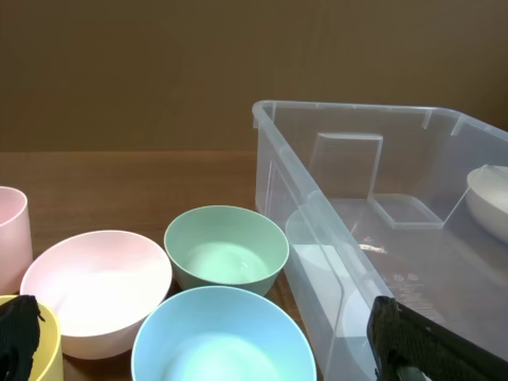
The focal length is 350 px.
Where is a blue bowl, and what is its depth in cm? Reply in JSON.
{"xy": [218, 334], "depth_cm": 27.8}
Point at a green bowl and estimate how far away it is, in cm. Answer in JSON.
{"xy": [228, 249], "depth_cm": 38.3}
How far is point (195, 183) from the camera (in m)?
0.52
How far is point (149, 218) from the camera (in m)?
0.43
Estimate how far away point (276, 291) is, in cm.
33.7
